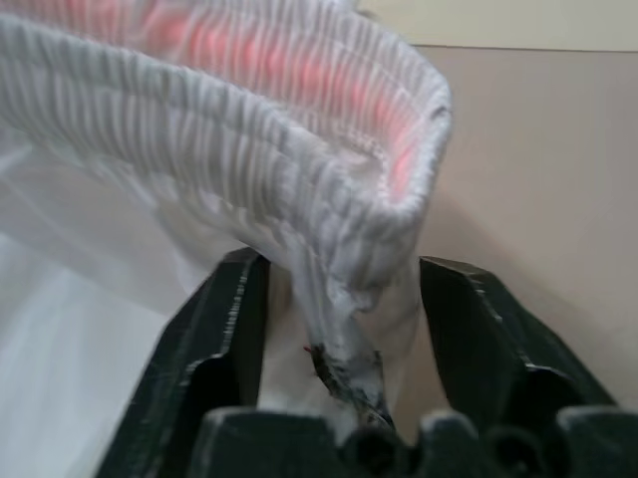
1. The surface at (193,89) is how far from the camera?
Around 2.5 inches.
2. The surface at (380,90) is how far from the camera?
Around 3.3 inches.
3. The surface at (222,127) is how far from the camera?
Around 2.6 inches.
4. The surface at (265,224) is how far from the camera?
Around 2.8 inches.
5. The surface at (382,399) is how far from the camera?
Around 3.2 inches.
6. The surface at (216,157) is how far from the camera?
Around 2.7 inches.
